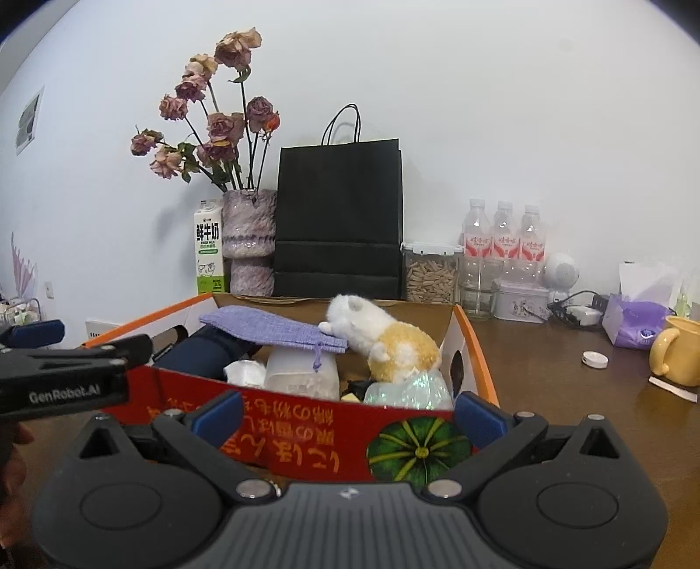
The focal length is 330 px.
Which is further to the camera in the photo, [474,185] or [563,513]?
[474,185]

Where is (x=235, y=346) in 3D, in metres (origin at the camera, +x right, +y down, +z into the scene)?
(-0.109, 0.029, 0.292)

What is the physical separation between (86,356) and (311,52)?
0.830 metres

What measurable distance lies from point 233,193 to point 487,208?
0.542 meters

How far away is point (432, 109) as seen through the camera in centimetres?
59.7

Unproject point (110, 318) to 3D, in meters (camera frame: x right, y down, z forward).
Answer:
(-0.912, 0.011, 0.985)

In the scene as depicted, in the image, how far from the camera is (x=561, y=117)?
52.4cm

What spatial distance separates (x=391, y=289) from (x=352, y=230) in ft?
0.441

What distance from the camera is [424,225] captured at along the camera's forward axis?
2.216 feet

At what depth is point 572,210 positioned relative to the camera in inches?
22.92

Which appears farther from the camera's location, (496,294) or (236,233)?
(236,233)

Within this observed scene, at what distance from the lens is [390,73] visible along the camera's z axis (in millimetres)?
589

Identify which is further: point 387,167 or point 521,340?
point 387,167

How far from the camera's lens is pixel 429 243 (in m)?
0.684

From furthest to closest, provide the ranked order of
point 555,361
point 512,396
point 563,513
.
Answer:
point 555,361
point 512,396
point 563,513

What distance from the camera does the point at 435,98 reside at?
58.6 cm

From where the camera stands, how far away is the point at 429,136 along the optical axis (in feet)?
2.024

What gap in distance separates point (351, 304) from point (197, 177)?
2.345 feet

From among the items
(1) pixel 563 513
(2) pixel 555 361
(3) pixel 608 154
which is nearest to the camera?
(1) pixel 563 513

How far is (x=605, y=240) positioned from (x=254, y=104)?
81.7 cm

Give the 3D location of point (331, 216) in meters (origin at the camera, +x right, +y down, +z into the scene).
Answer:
(-0.038, -0.192, 0.609)

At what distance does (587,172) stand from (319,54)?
696 millimetres

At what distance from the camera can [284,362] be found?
0.915ft
